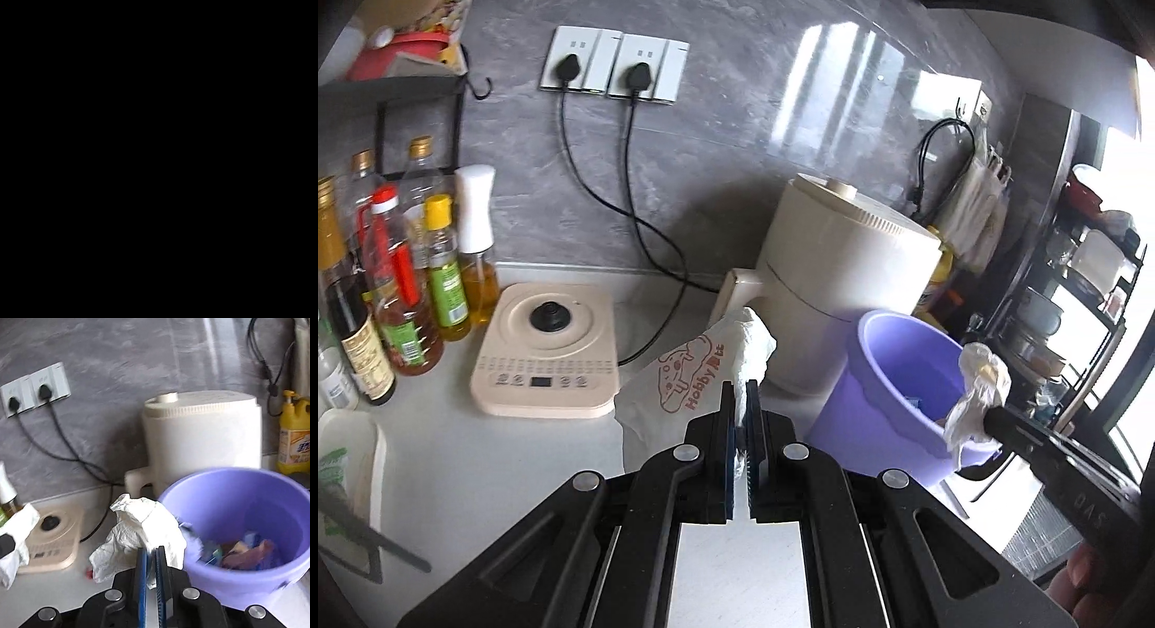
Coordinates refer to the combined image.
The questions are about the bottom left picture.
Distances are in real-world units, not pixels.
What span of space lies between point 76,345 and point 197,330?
281 millimetres

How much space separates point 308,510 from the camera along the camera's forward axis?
0.205 m

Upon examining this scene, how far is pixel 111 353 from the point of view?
0.434 meters

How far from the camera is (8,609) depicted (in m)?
0.283

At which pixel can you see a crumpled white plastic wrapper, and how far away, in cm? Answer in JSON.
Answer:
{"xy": [141, 534], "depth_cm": 11.9}

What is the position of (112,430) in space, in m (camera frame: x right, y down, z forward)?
(-0.100, -0.104, 0.511)

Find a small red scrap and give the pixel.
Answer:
(90,572)

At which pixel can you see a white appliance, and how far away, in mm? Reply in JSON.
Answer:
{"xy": [201, 439], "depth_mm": 302}

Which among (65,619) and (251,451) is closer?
(65,619)

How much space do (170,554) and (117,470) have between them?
44.9cm

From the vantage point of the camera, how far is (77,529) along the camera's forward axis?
446mm

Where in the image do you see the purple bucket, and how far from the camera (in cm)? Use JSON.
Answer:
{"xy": [299, 502], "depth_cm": 22.7}

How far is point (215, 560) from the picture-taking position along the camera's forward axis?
231 mm

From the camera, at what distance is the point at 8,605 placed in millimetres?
290

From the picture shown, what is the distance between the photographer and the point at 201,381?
1.599 feet

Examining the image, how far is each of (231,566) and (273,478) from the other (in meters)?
0.133

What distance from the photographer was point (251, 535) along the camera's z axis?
25.5 centimetres

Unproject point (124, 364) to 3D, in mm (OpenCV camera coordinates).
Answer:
(-68, -251, 449)

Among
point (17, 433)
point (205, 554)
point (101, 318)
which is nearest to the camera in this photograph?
point (205, 554)

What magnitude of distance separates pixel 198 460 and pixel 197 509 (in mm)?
72

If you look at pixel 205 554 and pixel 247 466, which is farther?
pixel 247 466
